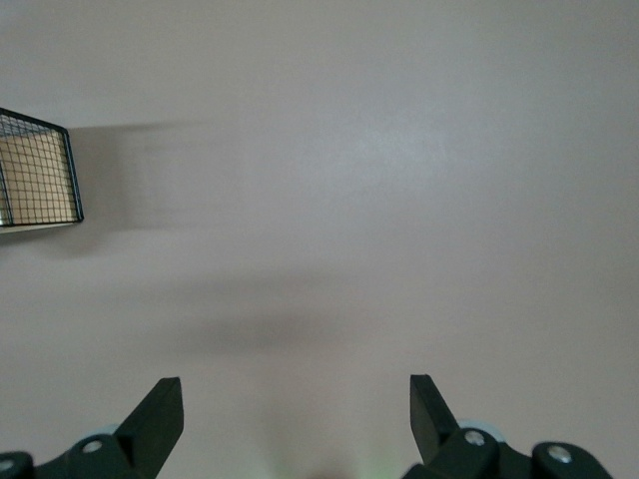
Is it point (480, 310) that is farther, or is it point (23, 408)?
point (23, 408)

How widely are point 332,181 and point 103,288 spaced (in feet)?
1.428

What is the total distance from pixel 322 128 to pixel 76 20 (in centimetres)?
43.6

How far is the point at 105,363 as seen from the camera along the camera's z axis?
675 millimetres

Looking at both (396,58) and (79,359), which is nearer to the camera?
(396,58)

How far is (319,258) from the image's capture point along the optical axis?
2.113 feet

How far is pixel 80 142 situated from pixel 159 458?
661 millimetres

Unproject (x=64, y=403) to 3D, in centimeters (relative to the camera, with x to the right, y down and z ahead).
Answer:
(-46.2, 29.2, 68.5)

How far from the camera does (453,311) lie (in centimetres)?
64.5

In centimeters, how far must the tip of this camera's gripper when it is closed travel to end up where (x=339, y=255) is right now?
48.1

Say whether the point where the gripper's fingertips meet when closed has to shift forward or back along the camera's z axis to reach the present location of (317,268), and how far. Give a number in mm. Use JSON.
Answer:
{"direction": "forward", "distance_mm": 482}

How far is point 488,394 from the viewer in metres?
0.657

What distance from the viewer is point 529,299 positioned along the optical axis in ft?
2.094

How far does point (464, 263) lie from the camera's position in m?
0.636

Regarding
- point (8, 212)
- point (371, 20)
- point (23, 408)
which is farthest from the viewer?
point (23, 408)

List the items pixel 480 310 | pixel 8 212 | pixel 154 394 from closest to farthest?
1. pixel 154 394
2. pixel 8 212
3. pixel 480 310

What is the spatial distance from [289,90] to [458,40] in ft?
0.913

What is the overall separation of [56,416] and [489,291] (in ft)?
2.601

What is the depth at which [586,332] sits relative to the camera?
2.100ft

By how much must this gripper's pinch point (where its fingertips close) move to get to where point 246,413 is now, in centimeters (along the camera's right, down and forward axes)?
(-12.3, 24.4, 51.2)

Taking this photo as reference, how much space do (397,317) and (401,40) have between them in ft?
1.470

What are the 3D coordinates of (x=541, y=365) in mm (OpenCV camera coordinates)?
(372, 211, 648)

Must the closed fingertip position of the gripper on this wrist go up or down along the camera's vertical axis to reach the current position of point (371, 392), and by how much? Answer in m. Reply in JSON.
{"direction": "down", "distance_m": 0.202}

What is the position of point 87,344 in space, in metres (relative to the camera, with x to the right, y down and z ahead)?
(-0.413, 0.182, 0.673)

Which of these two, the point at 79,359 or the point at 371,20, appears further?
the point at 79,359

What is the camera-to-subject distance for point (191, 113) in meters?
0.628

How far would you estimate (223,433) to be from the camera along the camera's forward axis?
0.681m
